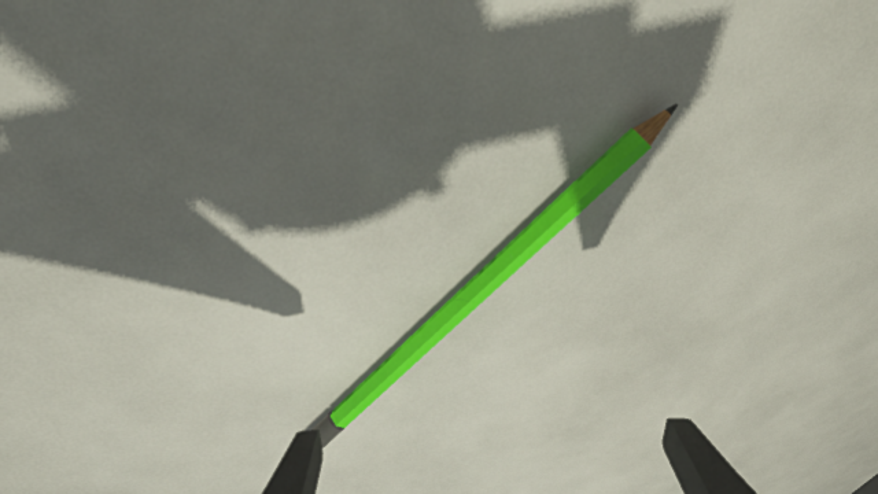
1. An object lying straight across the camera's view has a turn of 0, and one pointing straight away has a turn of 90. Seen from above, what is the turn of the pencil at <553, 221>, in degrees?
~47 deg.
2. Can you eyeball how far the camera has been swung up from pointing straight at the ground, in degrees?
~43 deg.
